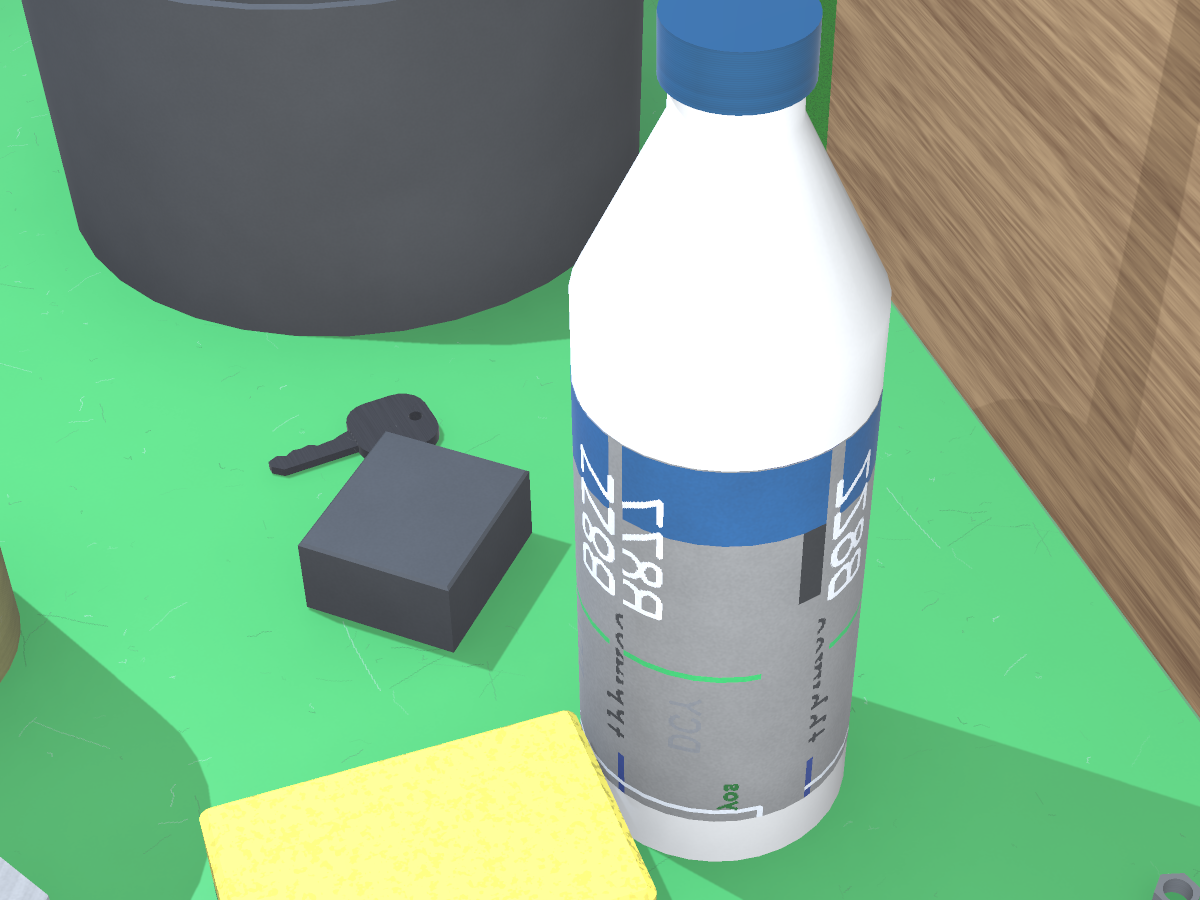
The range from the camera to the point at (353,826) is 46 centimeters.
As for the bottle near (725,445) and the key near (365,432), the farther away is the key.
The distance from the camera to the block near (417,540) is 53 centimeters.
The z-distance from the camera to the point at (855,729) is 52 centimeters.
Of the point at (389,833) and the point at (448,353), the lower depth value goes to the point at (389,833).
Along the camera's viewing axis, the point at (942,351) is 115 centimeters out.
A string stretched from the key near (365,432) to the bottle near (725,445) would measure 22 centimeters.
